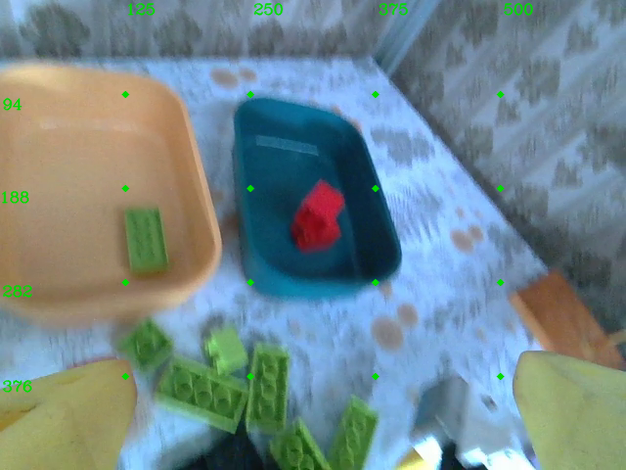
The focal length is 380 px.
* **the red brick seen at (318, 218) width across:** 3 in.
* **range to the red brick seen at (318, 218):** 15 in.
